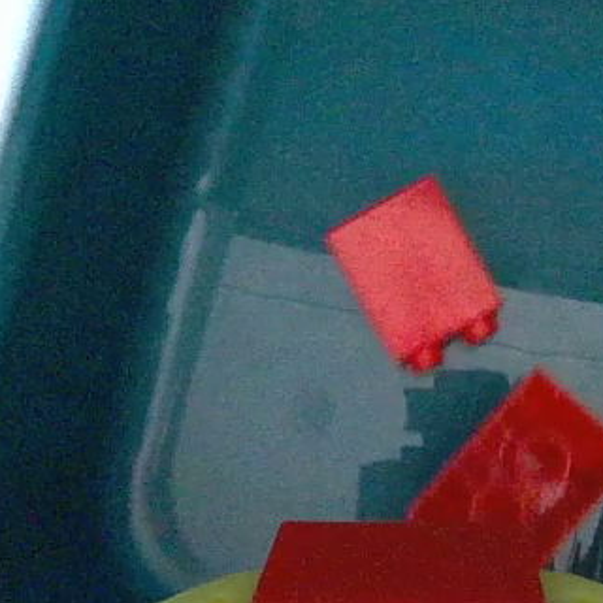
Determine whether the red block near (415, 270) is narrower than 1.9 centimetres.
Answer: No.
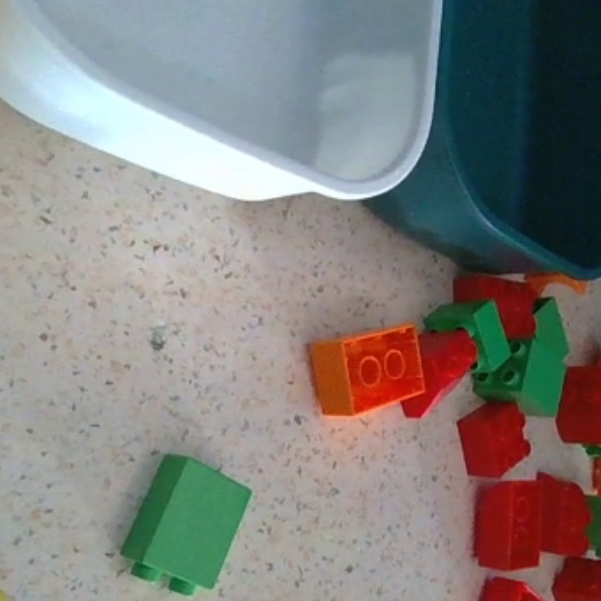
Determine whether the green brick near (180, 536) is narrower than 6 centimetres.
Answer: Yes.
